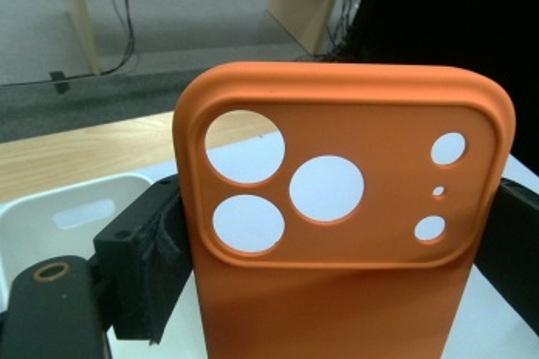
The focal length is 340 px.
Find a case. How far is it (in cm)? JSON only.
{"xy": [339, 232], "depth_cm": 8.4}
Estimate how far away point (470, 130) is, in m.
0.074
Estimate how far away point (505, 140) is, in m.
0.074
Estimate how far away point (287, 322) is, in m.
0.096
